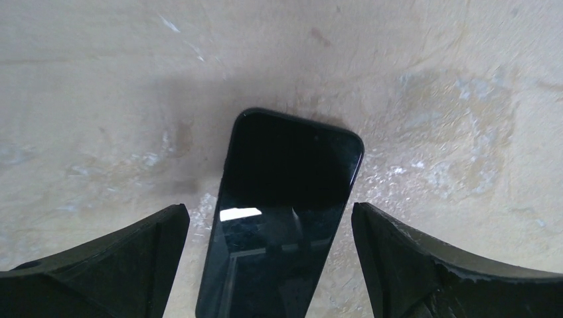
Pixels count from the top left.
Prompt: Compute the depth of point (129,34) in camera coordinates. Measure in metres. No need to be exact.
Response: Somewhere near 0.14 metres.

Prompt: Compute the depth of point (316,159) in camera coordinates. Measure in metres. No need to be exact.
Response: Somewhere near 0.15 metres.

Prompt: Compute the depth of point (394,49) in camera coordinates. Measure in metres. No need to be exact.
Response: Somewhere near 0.15 metres.

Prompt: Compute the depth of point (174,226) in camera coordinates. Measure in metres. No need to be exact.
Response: Somewhere near 0.13 metres.

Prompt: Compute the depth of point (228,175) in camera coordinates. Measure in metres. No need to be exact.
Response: Somewhere near 0.15 metres.

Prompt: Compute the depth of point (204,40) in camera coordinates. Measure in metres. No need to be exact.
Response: Somewhere near 0.14 metres.

